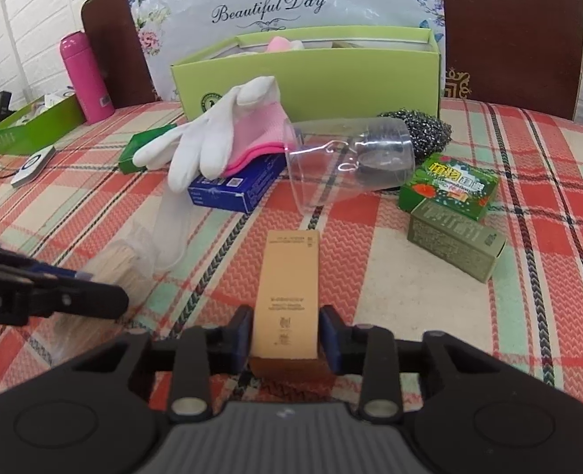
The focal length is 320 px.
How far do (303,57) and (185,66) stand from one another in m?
0.133

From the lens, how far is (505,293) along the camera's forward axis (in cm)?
16.2

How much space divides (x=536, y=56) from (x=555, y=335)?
0.370 meters

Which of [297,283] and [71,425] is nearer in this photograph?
[71,425]

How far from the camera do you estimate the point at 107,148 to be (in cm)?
39.4

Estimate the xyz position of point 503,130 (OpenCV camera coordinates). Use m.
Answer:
(0.231, -0.115, 0.287)

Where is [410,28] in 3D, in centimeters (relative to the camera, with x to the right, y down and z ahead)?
(15.0, -25.9, 32.9)

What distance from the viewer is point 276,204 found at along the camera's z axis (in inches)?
9.68

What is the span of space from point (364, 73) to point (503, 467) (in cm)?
28.4

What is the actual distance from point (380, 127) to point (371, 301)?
0.109 meters

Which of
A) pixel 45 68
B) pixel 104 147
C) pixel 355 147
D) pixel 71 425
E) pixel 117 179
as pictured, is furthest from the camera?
pixel 45 68

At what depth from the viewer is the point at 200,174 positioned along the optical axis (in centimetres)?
25.8

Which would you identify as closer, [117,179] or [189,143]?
[189,143]

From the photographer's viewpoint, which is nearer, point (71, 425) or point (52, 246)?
point (71, 425)

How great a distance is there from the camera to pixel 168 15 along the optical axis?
41.1 centimetres

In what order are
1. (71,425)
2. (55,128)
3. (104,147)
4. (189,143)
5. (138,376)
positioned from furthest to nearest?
(55,128)
(104,147)
(189,143)
(138,376)
(71,425)

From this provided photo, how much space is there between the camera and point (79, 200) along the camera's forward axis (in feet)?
1.004

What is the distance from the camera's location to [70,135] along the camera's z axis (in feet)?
1.661

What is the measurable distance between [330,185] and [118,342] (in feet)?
0.537

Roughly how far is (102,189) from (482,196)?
0.358 m

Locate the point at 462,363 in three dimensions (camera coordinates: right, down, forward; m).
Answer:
(0.047, 0.035, 0.076)

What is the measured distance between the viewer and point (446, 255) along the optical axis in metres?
0.185

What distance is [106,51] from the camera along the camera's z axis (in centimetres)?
49.7
